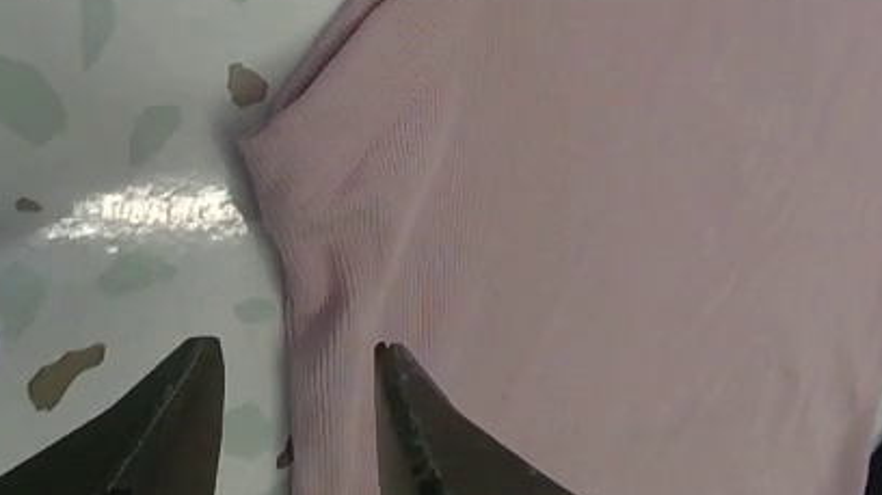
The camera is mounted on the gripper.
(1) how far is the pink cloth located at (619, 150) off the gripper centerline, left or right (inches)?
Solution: right by 3.7 in
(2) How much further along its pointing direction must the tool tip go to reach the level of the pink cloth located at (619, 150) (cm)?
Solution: 10.7 cm
